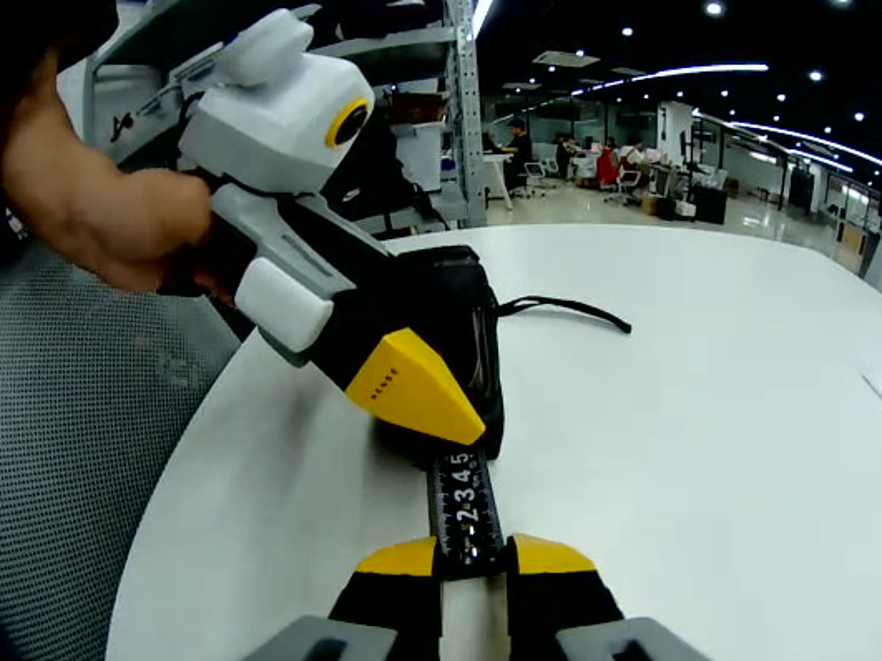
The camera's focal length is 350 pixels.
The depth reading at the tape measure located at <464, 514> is 12 cm.
